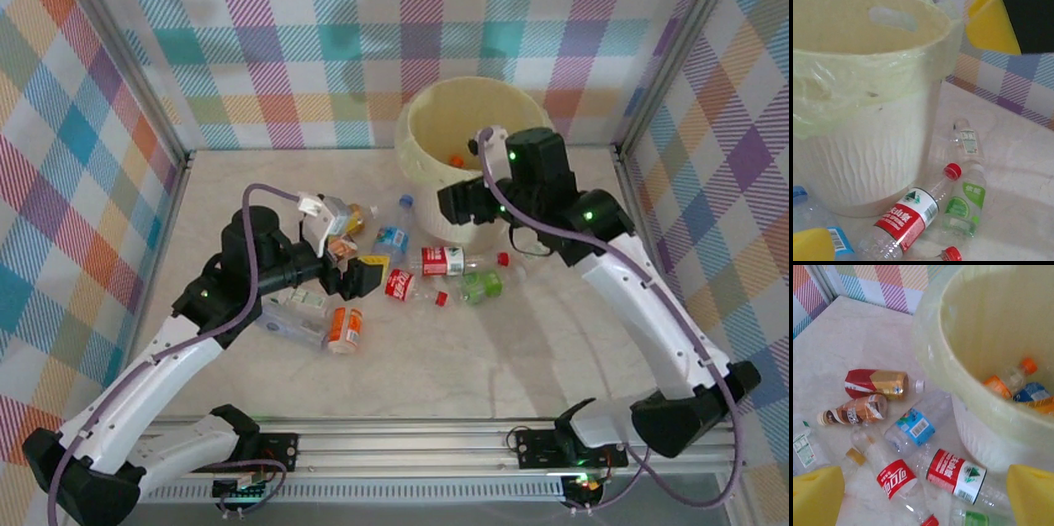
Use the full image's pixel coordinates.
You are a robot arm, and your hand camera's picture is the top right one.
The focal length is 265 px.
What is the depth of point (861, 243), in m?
0.368
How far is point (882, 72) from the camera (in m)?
0.271
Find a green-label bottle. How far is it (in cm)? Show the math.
Location: (965, 205)
Opposite edges: (952, 192), (982, 203)
Span in the image = √((982 - 952)² + (203 - 192)²) = 32 px
Real span ≈ 5.4 cm
Depth = focal length · real span / span in the image = 265 · 5.4 / 32 = 44.7 cm
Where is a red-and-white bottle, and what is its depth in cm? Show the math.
Location: (909, 212)
Opposite edges: (896, 204), (924, 230)
Span in the image = √((924 - 896)² + (230 - 204)²) = 38 px
Real span ≈ 5.9 cm
Depth = focal length · real span / span in the image = 265 · 5.9 / 38 = 41.1 cm
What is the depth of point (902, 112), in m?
0.326
